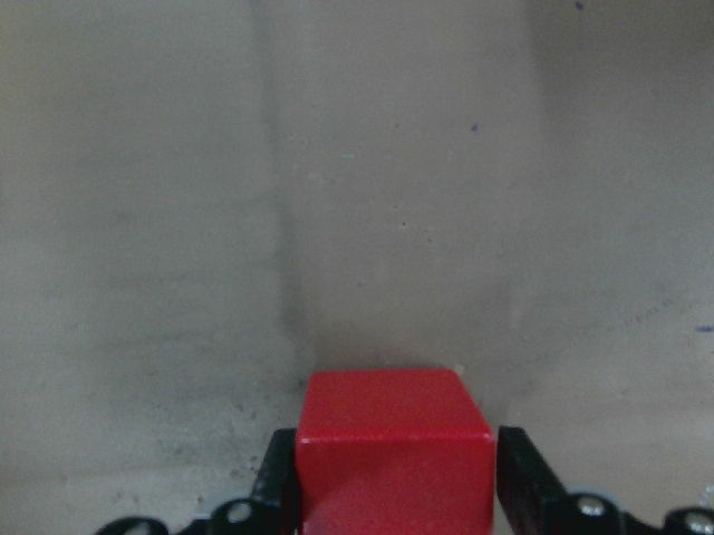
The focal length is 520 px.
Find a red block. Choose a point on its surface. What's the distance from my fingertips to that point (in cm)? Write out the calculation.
Where the fingertips would meet: at (397, 454), depth ≈ 16.0 cm
Red block: at (395, 448), depth ≈ 12.4 cm
Forward = object depth − fingertip depth = 12.4 − 16.0 = -3.6 cm
Right of the fingertips ≈ -0.3 cm
Down from the fingertips ≈ -1.4 cm
Total distance = √(forward² + right² + down²) = √((-3.6)² + (-0.3)² + (-1.4)²) = 3.9 cm
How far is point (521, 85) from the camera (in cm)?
16.1
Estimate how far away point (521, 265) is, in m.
0.169
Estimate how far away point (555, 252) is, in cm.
16.8
